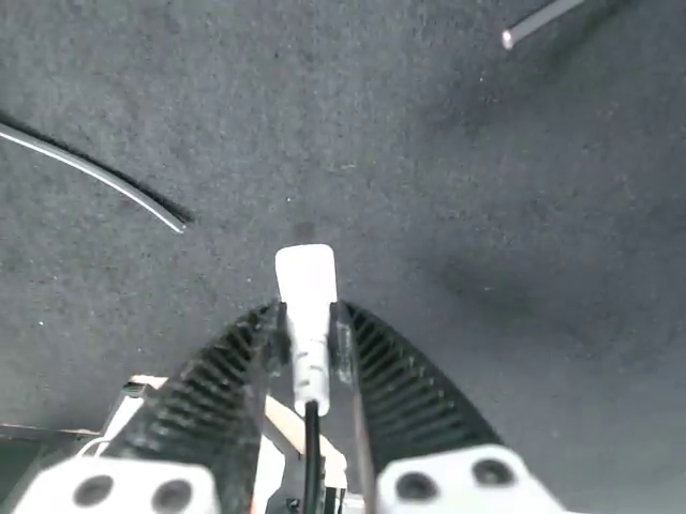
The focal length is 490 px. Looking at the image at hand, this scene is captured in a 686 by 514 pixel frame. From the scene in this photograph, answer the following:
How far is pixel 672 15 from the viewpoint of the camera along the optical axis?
0.144 meters

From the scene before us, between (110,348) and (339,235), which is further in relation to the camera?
(110,348)

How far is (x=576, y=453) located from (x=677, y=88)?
18.7cm

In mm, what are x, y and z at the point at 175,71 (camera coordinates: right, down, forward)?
(-56, -62, 169)

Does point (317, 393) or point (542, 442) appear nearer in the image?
point (317, 393)

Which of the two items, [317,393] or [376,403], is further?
[317,393]

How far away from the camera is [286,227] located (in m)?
0.198

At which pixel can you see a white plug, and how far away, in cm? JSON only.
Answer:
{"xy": [308, 305], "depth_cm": 13.2}

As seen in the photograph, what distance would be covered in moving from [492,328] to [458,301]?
2.1 centimetres

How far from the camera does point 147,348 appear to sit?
24.7cm

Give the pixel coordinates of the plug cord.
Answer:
(312,451)

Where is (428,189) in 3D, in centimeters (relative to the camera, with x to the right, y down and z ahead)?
(3.4, -2.3, 18.3)

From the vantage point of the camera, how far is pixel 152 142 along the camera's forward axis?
7.26 inches

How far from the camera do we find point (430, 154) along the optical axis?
175 millimetres

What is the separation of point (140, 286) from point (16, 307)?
70mm

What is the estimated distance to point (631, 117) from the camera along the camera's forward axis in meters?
0.161

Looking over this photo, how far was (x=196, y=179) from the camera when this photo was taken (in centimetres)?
19.1

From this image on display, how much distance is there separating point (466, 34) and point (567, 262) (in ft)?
0.317

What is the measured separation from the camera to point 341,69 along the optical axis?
16.3cm
